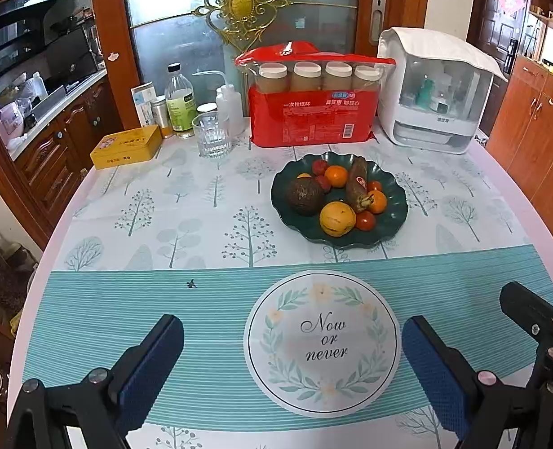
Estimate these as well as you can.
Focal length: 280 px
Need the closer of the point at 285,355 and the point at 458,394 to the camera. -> I'd say the point at 458,394.
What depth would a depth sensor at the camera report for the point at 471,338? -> I'd say 30.0 cm.
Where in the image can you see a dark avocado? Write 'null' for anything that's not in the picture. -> 303,197
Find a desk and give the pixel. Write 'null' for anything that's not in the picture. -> 134,216
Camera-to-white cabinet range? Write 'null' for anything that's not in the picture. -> About 51.8 cm from the camera.
